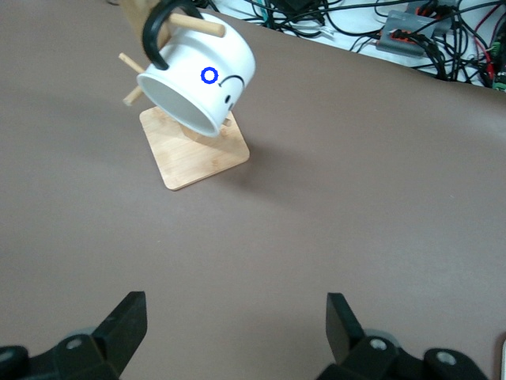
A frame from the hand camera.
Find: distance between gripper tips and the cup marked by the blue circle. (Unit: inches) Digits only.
8.1

